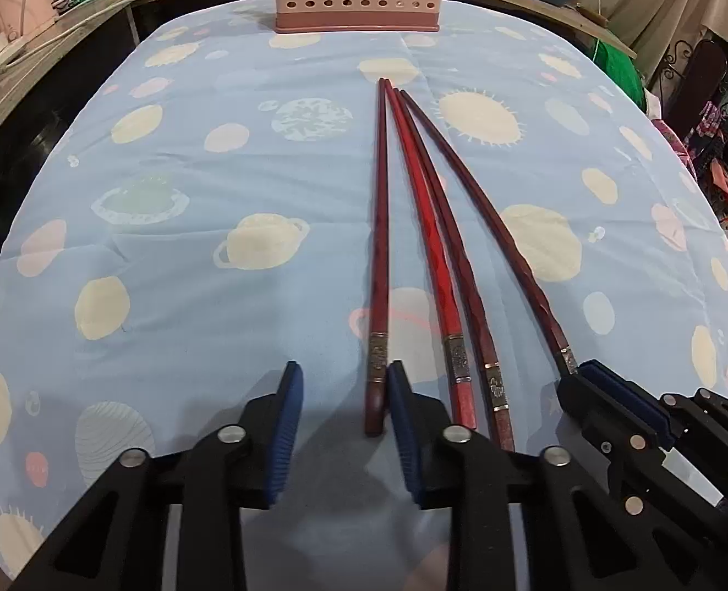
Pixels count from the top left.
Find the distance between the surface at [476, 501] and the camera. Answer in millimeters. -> 57 millimeters
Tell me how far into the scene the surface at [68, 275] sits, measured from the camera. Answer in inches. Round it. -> 5 inches
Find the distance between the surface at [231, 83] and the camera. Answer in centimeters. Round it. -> 22 centimeters
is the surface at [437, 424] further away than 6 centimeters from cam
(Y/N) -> Y
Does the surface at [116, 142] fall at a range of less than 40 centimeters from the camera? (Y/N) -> Y
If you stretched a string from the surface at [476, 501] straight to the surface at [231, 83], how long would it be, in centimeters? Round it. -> 29 centimeters
